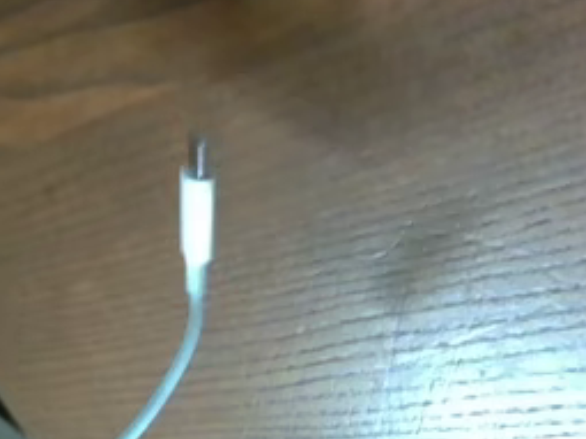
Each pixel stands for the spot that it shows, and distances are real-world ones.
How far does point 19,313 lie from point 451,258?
15.8cm

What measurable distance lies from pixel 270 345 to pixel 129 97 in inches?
3.51

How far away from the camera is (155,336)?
0.25 m

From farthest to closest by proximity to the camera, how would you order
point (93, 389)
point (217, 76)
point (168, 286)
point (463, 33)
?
1. point (93, 389)
2. point (168, 286)
3. point (217, 76)
4. point (463, 33)

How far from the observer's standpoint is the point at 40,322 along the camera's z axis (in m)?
0.27

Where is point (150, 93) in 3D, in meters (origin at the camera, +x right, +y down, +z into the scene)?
(-0.045, -0.039, 0.229)

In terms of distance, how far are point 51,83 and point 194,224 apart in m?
0.07

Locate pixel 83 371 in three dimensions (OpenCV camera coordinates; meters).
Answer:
(-0.077, 0.056, 0.262)

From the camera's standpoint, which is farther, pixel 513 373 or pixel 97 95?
pixel 97 95

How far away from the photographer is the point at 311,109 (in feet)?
0.70

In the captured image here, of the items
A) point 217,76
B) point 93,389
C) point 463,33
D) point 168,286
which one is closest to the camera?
point 463,33

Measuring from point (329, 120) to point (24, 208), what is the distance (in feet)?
0.38

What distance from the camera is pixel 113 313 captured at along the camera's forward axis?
25.1 centimetres

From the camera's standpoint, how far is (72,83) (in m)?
0.24

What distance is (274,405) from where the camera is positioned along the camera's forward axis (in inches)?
9.30

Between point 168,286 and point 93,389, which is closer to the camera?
point 168,286

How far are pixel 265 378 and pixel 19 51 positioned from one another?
136 millimetres

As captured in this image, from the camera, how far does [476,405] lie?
8.41 inches

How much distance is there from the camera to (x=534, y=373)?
206 mm

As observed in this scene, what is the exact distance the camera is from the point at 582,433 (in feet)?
0.67

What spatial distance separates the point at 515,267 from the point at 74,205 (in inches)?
5.48

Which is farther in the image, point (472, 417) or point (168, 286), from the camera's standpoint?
point (168, 286)

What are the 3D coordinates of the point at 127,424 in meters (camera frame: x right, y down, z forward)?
(-0.060, 0.074, 0.260)
